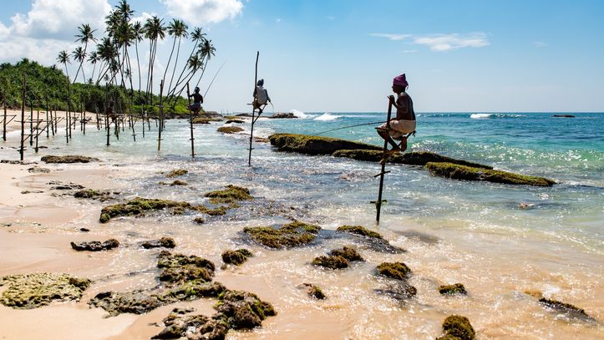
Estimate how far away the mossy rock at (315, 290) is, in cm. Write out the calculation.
Opposite edges: (302, 284), (326, 298)
Real span ≈ 39.7 cm
Apparent span = √((326 − 302)² + (298 − 284)²) = 28 px
Focal length ≈ 380 px
Depth = focal length × real span / apparent span = 380 × 39.7 / 28 = 538.8 cm
